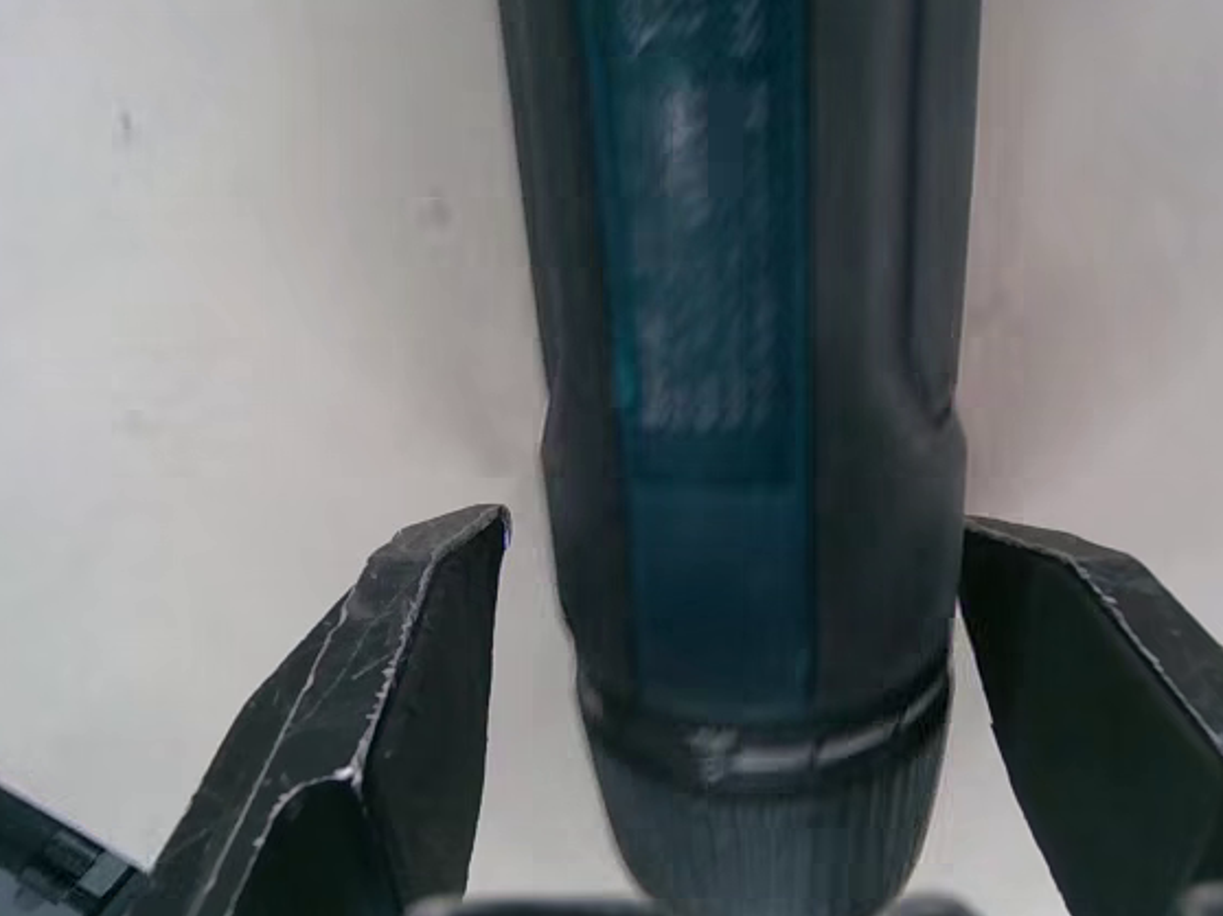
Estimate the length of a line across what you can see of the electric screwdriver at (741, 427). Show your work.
Real size ≈ 3.8 cm
Opposite edges: (546, 427), (958, 427)
Apparent size = 958 − 546 = 412 px
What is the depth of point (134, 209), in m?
0.095
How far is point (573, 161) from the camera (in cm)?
6.6
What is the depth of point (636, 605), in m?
0.073
